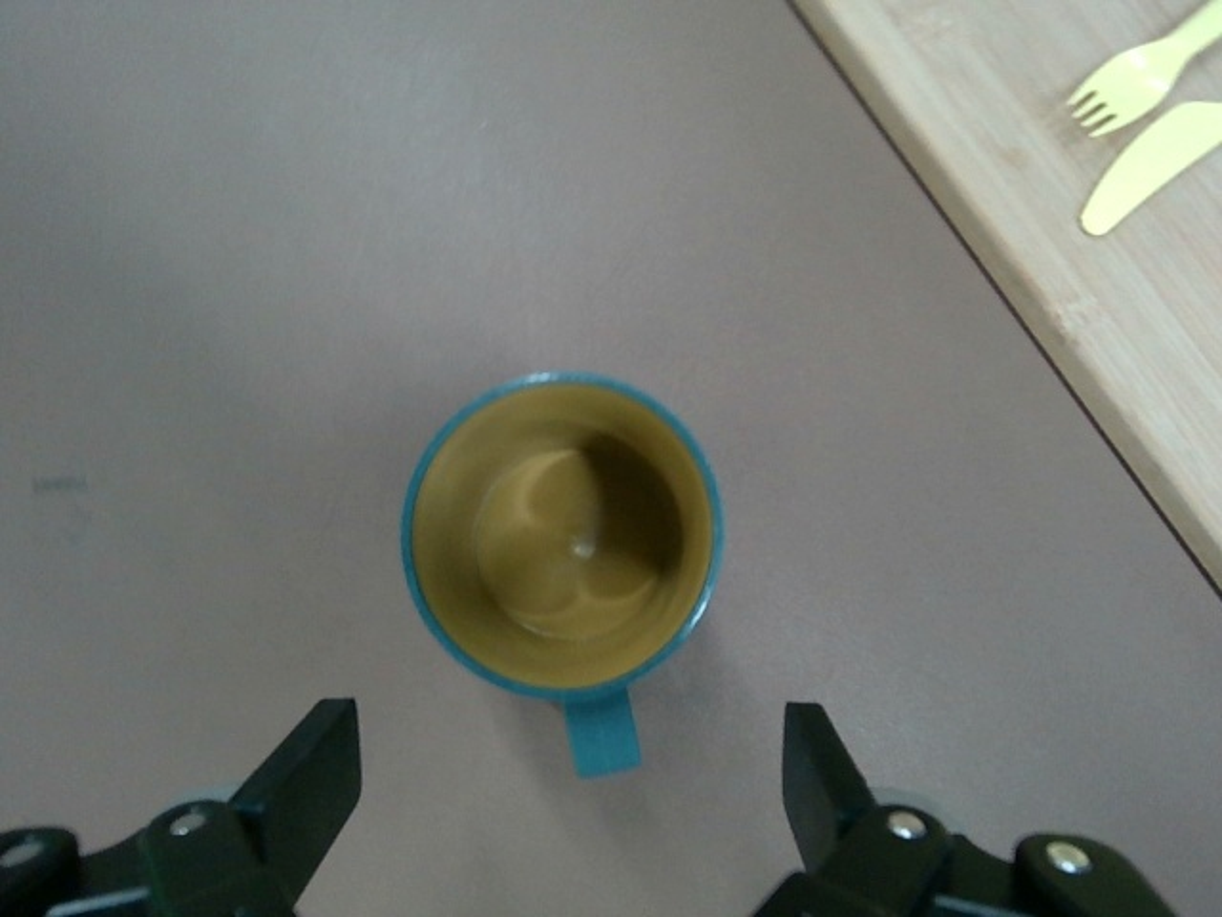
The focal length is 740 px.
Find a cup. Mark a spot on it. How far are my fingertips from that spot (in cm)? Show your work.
Where the fingertips would meet: at (570, 746), depth: about 16.4 cm
Cup: at (562, 507), depth: about 28.2 cm
Ahead = object depth - fingertip depth = 28.2 - 16.4 = 11.8 cm
Right of the fingertips: about -1.0 cm
Down from the fingertips: about -4.7 cm
Straight-line distance = sqrt(ahead^2 + right^2 + down^2) = sqrt(11.8^2 + (-1.0)^2 + (-4.7)^2) = 12.7 cm
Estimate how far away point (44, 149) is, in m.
0.299
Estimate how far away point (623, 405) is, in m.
0.211
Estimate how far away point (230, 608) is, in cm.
27.5
